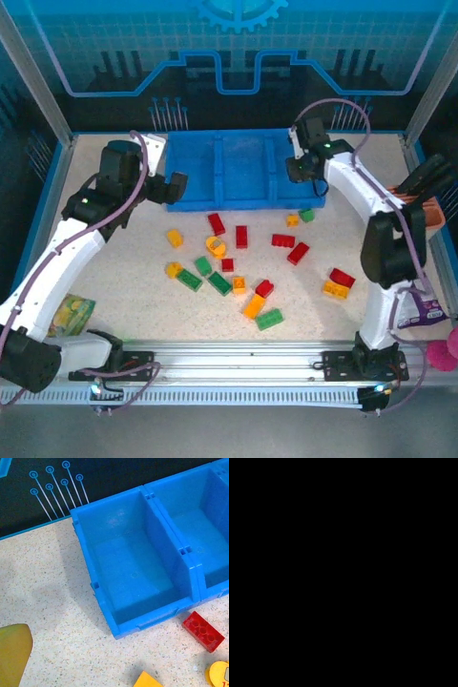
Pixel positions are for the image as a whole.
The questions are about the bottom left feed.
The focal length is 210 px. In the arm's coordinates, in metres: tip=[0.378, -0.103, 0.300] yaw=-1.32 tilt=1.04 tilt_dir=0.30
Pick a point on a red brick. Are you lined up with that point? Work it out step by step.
Red brick: at (202, 630)
Spot straight below the gripper: (144, 674)
Error right in the image ≈ 0.098 m
Error up in the image ≈ 0.065 m
Image right, in the arm's axes = (cos(yaw), sin(yaw)) = (cos(-1.32), sin(-1.32)) = (0.248, -0.969)
Image up, in the arm's axes = (-sin(yaw), cos(yaw)) = (0.969, 0.248)
Move = error right × image right + error up × image up = 0.098 × (0.248, -0.969) + 0.065 × (0.969, 0.248) = (0.087, -0.079) m
Target = tip + move = (0.378, -0.103) + (0.087, -0.079) = (0.465, -0.182) m
Distance to move = √(0.087² + (-0.079)²) = 0.118 m
Lined up (within 0.02 m)? 0.118 ≥ 0.02, so no
